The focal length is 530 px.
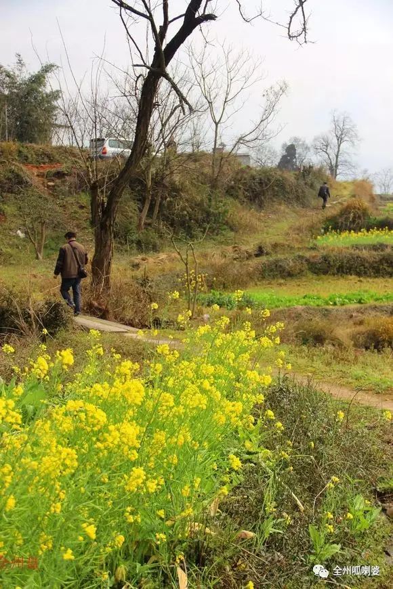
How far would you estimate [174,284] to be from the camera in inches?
671

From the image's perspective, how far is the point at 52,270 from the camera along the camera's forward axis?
17.9 m

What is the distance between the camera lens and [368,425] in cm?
489

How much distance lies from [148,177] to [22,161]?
7177mm

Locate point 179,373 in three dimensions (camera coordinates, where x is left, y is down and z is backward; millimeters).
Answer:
(114, 519, -3455)

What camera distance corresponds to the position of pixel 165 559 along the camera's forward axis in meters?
2.38

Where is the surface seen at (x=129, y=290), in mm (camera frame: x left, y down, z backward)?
(1490, -83, -11727)

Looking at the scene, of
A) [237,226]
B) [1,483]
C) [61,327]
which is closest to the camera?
[1,483]

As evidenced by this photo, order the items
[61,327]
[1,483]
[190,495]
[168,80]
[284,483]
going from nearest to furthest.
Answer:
[1,483] → [190,495] → [284,483] → [61,327] → [168,80]

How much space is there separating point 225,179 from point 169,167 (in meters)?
5.28

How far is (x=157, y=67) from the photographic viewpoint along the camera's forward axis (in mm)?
9742

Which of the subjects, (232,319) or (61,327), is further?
(232,319)

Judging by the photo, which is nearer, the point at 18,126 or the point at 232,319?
the point at 232,319

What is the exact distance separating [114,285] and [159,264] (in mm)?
8049

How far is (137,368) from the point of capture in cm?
347

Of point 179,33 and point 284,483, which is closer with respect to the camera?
point 284,483

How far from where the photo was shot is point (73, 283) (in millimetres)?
10180

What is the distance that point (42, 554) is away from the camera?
5.68 ft

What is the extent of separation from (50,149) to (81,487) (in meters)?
29.9

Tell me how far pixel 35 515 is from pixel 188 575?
0.97 m

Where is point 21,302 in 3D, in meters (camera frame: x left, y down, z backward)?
(2.57, 0.11, -7.71)

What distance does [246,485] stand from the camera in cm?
336

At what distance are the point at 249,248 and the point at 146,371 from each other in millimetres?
17921
